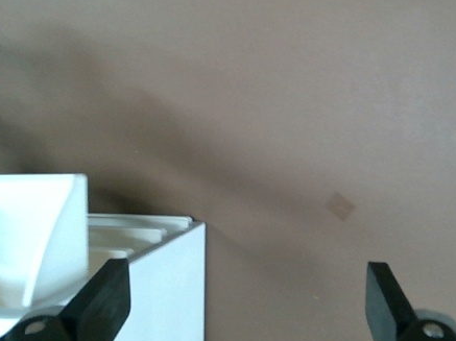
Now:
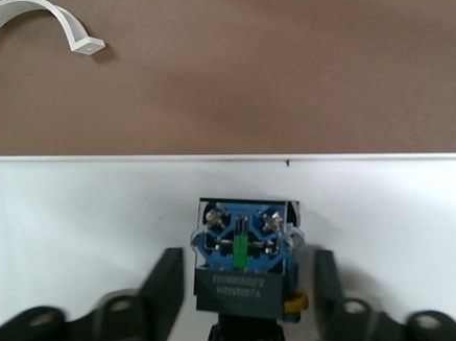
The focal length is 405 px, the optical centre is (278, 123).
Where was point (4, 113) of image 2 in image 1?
out of view
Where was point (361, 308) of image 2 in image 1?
on the gripper
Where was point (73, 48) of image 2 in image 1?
out of view
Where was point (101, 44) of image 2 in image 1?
out of view
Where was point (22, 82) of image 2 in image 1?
out of view
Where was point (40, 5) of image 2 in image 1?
out of view
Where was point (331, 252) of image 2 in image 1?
on the gripper
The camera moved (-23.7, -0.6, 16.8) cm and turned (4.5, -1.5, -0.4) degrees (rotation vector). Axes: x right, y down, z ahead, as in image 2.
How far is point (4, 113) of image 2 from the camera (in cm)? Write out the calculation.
Same point in image 1: out of view, so can't triangulate
Estimated depth ≈ 45.5 cm
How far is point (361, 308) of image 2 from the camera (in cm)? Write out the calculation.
Same point in image 1: it moves with the camera, so can't triangulate
Estimated depth ≈ 11.3 cm
